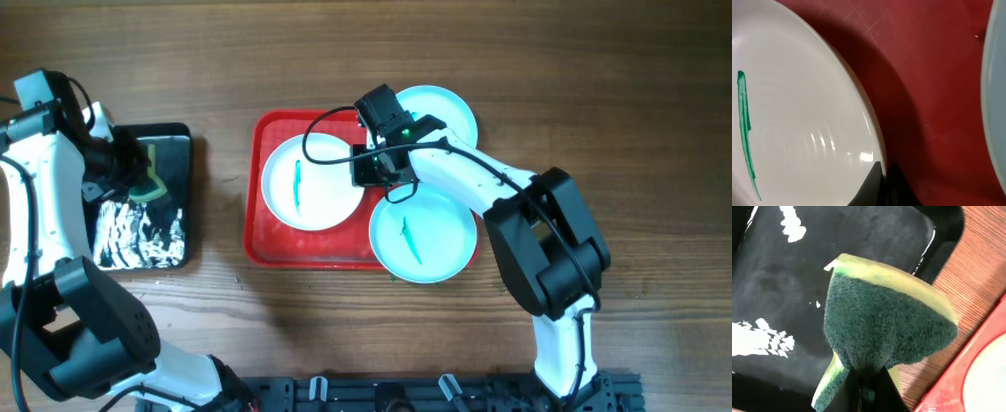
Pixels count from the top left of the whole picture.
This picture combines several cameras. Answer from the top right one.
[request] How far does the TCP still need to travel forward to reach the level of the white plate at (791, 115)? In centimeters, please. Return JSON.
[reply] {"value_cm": 3.0}
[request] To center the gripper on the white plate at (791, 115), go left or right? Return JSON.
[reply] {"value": "left"}
